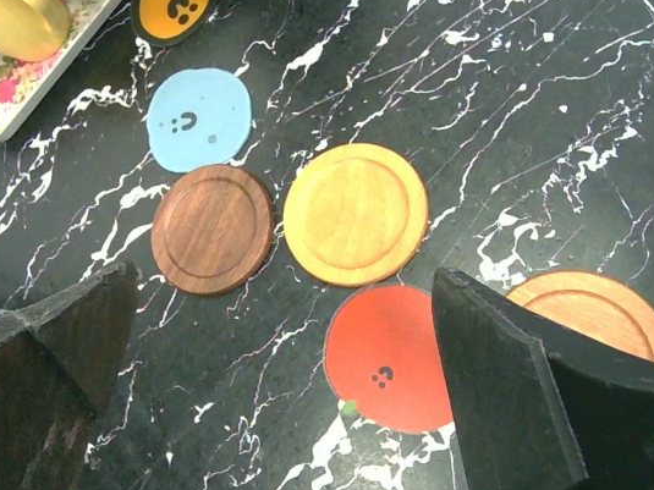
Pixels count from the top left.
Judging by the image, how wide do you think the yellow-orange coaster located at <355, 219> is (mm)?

89 millimetres.

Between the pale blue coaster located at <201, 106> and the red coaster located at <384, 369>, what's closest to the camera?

The red coaster.

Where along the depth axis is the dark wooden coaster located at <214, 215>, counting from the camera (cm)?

35.5 centimetres.

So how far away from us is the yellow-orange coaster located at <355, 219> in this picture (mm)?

322 millimetres.

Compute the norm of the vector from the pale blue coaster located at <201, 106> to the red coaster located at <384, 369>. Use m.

0.225 metres.

